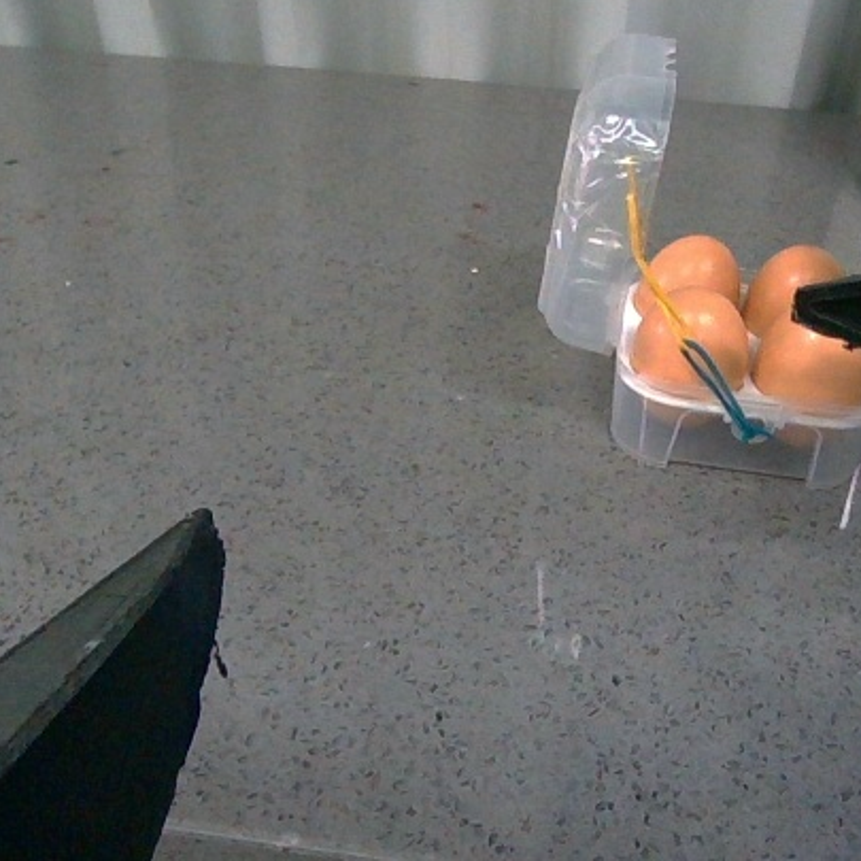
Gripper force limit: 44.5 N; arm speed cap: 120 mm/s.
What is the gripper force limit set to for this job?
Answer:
The gripper force limit is set to 44.5 N.
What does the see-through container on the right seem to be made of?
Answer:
Clear plastic
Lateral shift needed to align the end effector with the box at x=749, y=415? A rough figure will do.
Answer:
8 cm to the right
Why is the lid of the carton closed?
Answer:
It isn't; the lid is open.
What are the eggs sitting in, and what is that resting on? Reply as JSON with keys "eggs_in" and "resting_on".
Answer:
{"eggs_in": "clear carton", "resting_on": "grey speckled countertop"}
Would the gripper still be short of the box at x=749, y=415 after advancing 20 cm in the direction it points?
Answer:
nope
